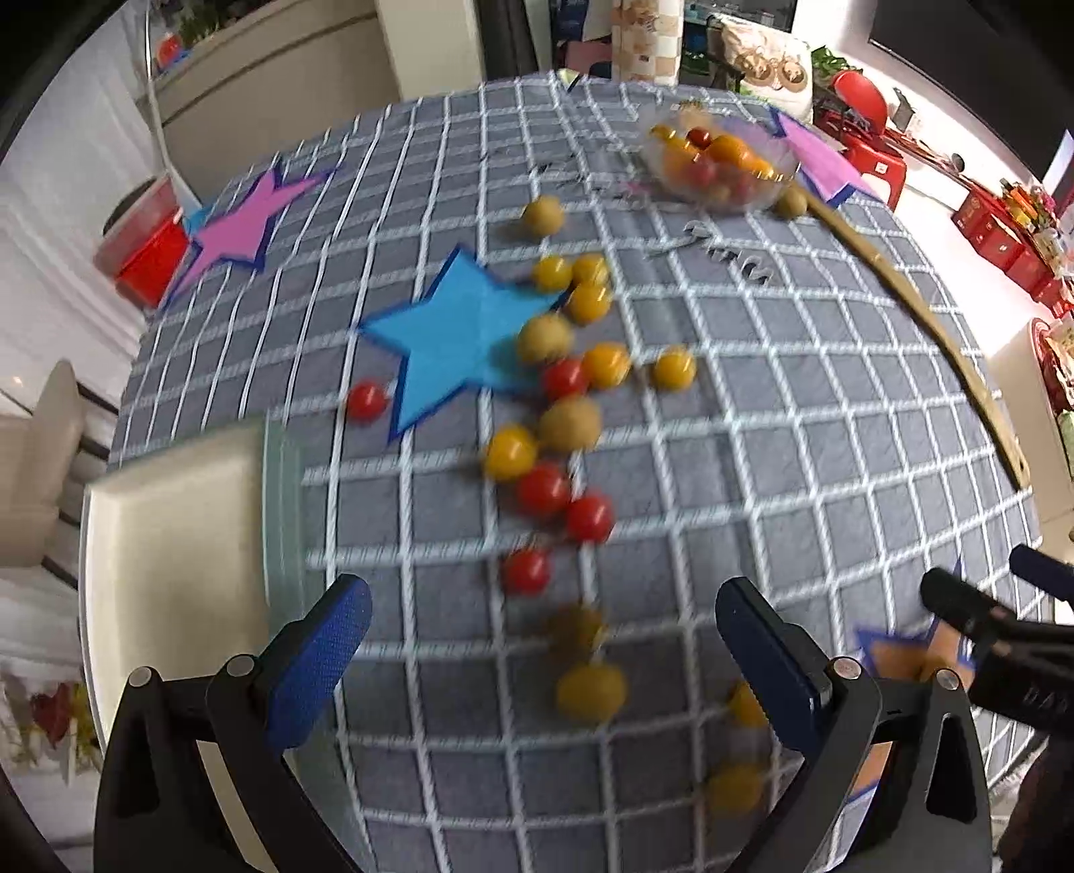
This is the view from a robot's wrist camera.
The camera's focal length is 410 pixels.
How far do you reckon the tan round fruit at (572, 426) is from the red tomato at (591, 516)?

Best guess: 1.6 inches.

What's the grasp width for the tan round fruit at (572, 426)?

The tan round fruit at (572, 426): about 1.1 inches.

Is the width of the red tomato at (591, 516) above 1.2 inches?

no

